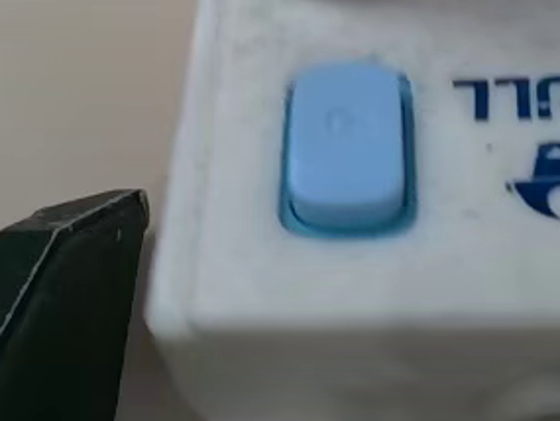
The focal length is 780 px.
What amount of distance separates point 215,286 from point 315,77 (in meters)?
0.023

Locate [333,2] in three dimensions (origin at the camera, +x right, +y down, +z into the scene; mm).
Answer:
(6, -24, 86)

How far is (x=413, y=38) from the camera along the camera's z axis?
0.083 metres

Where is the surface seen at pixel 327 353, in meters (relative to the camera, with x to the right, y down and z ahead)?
(0.004, 0.013, 0.071)

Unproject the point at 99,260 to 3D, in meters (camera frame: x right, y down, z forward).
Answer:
(-0.019, 0.005, 0.086)

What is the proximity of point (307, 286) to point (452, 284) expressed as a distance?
0.013 m

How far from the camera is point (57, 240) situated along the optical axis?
3.05 inches

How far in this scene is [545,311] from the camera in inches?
2.58

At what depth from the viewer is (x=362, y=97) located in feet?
0.251

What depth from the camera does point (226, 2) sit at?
8.9 centimetres

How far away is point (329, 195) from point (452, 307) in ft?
0.049

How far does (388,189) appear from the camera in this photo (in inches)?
2.80

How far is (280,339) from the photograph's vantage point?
0.070 metres

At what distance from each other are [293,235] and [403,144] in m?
0.014

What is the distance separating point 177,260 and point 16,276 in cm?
1.4

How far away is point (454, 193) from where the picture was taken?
73 millimetres

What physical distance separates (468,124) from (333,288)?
0.023 meters

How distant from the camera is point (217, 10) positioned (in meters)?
0.088

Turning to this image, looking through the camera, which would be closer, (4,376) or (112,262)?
(4,376)
